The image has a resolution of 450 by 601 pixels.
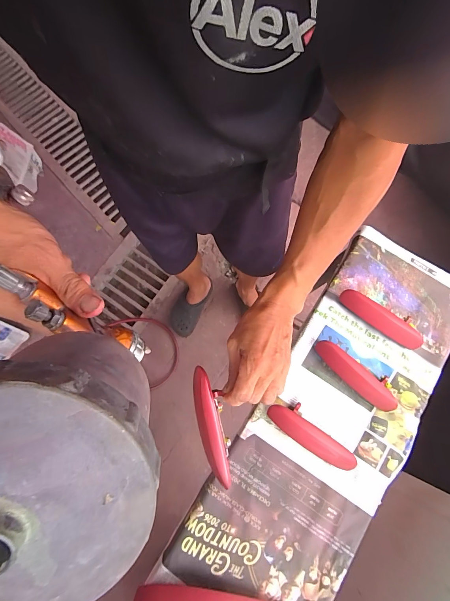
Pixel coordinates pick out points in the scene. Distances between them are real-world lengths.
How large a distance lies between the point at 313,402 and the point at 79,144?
175.5 centimetres

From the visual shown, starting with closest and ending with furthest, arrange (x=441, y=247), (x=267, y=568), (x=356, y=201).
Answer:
(x=356, y=201) < (x=267, y=568) < (x=441, y=247)

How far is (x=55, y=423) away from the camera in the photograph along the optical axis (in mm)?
108

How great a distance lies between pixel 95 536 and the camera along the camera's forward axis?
116mm

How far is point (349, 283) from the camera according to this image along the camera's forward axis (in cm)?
59.7

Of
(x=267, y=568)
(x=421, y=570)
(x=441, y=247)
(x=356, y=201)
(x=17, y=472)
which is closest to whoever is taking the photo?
(x=17, y=472)

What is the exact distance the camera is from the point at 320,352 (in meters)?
0.552

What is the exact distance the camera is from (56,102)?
5.467 feet

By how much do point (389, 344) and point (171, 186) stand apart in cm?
47.9

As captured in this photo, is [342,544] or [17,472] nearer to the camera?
[17,472]

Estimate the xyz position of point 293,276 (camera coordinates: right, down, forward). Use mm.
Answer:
(83, -29, 365)

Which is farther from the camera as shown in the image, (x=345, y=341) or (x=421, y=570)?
(x=421, y=570)

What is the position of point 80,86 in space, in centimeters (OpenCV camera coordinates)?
(-12.6, -18.6, 26.3)

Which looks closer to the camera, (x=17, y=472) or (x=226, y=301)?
(x=17, y=472)

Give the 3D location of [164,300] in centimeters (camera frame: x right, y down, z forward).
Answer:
(-26.0, 0.1, 129.4)

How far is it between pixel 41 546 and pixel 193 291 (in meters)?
1.080

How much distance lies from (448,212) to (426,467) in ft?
3.015

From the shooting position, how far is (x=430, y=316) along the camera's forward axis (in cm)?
58.5

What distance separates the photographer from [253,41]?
0.659 ft

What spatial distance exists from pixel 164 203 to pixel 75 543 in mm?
479

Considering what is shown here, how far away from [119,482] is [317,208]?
12.61 inches

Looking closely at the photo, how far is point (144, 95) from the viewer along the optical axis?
257mm

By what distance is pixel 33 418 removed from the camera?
4.16 inches
